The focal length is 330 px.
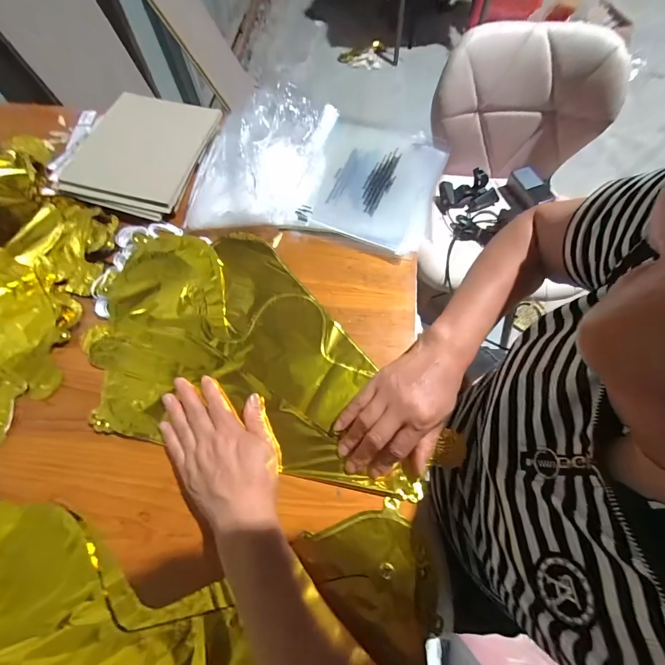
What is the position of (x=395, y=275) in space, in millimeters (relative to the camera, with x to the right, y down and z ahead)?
(83, -75, 436)

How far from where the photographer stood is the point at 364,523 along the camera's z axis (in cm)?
32.4

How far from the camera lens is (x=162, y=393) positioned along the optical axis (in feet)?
1.213

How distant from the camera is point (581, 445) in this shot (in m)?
0.242

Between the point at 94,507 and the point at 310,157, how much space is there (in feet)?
1.716

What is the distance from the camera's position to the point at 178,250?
42.5 centimetres

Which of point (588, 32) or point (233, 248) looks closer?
point (233, 248)

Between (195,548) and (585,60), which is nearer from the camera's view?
(195,548)

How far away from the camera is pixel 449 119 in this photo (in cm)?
81.5

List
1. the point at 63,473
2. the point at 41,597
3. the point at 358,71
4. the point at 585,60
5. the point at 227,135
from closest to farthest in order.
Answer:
the point at 41,597 < the point at 63,473 < the point at 227,135 < the point at 585,60 < the point at 358,71

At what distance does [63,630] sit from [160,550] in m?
0.092

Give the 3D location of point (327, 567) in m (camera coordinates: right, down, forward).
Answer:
(-0.005, 0.222, 0.311)

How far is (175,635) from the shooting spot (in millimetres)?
286

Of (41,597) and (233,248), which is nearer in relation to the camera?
(41,597)

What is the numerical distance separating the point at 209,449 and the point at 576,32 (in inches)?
44.31

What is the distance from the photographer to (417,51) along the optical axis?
1.898m

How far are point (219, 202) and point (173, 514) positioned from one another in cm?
37.3

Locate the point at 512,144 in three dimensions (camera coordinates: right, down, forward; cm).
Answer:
(47.2, -49.2, 86.0)

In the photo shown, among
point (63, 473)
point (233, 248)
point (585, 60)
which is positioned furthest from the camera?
point (585, 60)

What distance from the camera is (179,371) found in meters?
0.381

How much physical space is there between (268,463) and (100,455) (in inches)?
7.34

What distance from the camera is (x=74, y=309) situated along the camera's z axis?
16.13 inches

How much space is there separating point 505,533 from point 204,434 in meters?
0.281
